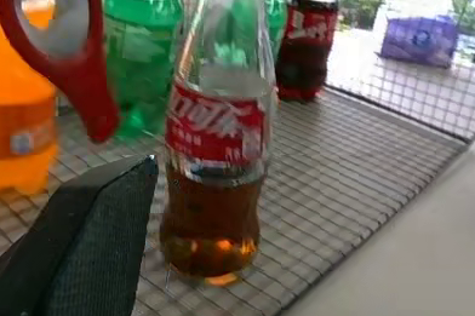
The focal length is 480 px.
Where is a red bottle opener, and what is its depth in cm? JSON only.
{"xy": [64, 51], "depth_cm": 19.5}
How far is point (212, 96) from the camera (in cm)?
21.4
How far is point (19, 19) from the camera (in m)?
0.180
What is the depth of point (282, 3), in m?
0.405
